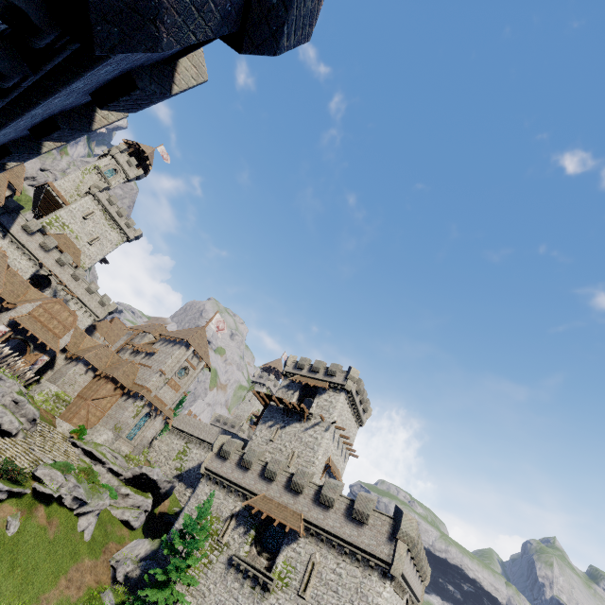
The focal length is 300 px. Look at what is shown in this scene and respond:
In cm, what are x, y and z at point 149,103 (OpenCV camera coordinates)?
(-297, -387, 588)

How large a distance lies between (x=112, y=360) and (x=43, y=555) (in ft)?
77.9

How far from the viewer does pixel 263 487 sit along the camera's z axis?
28.5 m

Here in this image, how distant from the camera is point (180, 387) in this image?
144ft

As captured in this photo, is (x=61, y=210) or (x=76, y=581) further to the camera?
(x=61, y=210)

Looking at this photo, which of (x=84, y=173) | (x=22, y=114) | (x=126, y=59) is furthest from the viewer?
(x=84, y=173)

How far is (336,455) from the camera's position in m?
38.9

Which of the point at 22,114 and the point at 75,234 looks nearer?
the point at 22,114

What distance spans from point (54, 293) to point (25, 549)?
37646mm

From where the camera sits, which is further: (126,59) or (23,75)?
(126,59)

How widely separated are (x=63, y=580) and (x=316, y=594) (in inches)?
747

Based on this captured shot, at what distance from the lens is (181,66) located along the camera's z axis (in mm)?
5773

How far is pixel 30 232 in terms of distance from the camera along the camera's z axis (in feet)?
145

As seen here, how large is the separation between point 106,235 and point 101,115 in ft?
200

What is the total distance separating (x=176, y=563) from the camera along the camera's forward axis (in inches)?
882

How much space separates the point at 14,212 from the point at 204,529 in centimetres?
4868

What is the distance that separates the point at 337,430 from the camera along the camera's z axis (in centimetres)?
3884

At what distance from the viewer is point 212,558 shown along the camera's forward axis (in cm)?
2595

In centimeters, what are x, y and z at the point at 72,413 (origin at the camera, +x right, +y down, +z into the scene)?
(-2720, 1313, 3575)

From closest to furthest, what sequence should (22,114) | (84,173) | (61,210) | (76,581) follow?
(22,114)
(76,581)
(61,210)
(84,173)

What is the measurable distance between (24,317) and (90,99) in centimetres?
3715

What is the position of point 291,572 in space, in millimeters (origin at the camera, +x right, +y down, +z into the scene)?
(-846, 21008, 23547)

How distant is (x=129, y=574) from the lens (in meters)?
26.1
